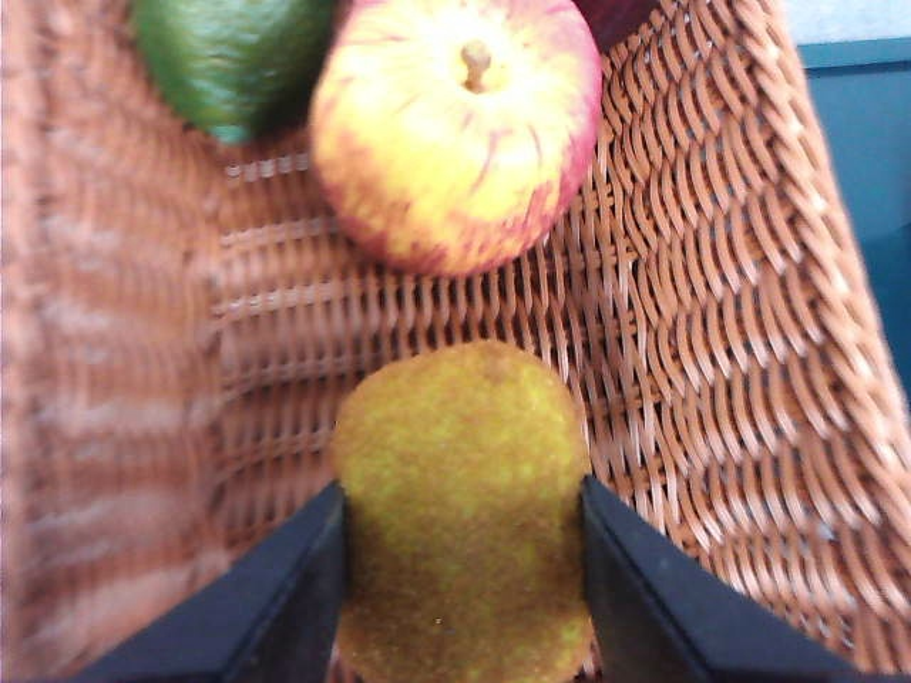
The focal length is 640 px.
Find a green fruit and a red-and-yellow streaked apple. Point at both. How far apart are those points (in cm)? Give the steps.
Green fruit: pixel (229, 59), depth ≈ 16.5 cm
Red-and-yellow streaked apple: pixel (456, 128), depth ≈ 13.8 cm
Gap across the image ≈ 6.4 cm
Depth gap = 16.5 - 13.8 = 2.7 cm
Distance = √(gap across the image² + depth gap²) = √(6.4² + 2.7²) = 6.9 cm
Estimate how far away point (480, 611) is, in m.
0.107
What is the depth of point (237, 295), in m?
0.191
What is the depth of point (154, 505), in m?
0.157
